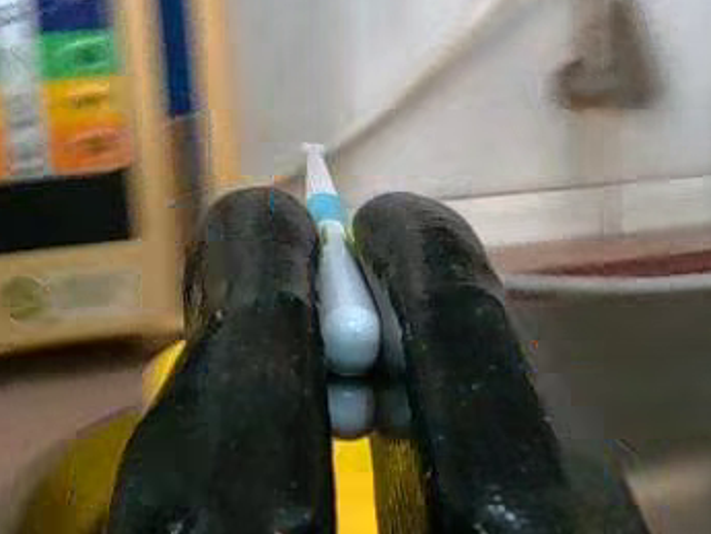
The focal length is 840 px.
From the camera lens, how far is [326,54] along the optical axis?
0.531 m

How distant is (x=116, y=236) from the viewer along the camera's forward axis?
13.98 inches

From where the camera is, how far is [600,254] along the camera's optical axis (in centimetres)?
57.5

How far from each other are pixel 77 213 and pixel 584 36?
0.354 m

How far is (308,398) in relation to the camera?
6.6cm

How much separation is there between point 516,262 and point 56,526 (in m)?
0.386

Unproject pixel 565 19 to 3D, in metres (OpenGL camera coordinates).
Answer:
(0.143, 0.169, -0.570)

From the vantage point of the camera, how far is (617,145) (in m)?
0.602

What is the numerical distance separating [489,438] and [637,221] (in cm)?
59.2

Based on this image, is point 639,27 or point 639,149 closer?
point 639,27

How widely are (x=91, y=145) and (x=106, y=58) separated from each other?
0.037m

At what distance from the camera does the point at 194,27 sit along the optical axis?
0.346m

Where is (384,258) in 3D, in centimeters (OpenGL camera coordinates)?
(0.3, 0.1, -8.7)

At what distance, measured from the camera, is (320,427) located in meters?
0.065

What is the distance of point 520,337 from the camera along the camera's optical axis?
7.2 centimetres

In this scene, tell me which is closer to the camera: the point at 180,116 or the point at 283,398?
the point at 283,398

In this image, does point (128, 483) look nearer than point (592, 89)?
Yes

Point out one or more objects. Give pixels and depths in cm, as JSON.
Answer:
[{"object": "toothbrush", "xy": [328, 269], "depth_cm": 9.3}]
